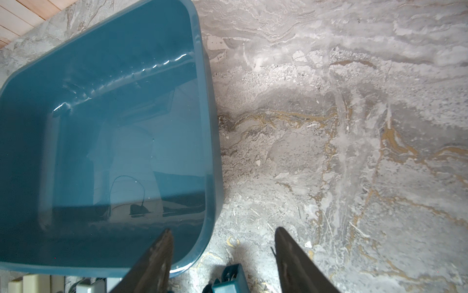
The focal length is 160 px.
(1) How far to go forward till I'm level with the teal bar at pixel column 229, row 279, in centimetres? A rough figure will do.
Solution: 3cm
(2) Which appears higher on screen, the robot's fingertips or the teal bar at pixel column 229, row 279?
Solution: The robot's fingertips
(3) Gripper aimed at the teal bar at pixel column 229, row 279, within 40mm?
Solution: No
